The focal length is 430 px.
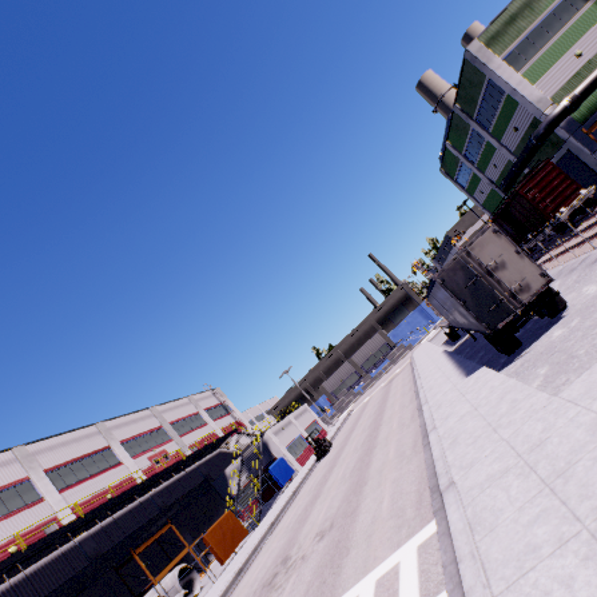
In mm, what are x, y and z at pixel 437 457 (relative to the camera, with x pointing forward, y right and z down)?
(10191, 3403, 3903)

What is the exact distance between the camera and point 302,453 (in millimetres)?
44127

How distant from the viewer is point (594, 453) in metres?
5.33

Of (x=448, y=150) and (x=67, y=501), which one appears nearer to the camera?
(x=67, y=501)

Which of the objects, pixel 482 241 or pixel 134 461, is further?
pixel 134 461

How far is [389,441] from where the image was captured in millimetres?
18611

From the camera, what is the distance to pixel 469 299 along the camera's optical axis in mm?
14682

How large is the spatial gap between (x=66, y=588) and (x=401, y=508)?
22.9 metres

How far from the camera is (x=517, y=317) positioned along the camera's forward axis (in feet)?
49.4

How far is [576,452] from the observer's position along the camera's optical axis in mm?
5690

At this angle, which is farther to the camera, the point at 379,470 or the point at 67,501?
the point at 67,501

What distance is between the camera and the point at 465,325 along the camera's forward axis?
20.0 m

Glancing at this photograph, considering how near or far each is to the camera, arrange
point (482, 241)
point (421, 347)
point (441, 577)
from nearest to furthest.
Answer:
point (441, 577) < point (482, 241) < point (421, 347)

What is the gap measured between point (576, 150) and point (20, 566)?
4350 cm

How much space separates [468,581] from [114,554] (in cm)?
2895

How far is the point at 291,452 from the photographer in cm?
4268

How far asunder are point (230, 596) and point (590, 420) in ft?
54.8

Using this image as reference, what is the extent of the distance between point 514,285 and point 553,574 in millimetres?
11854

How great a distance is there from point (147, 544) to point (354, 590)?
85.1ft

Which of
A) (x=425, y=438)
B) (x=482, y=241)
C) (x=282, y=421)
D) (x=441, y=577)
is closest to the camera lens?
(x=441, y=577)

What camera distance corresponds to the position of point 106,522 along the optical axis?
98.1ft

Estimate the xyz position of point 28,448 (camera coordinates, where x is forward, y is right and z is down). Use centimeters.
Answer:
(3001, -1900, 1063)

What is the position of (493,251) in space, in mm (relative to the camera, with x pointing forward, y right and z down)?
(14689, 6729, -1571)
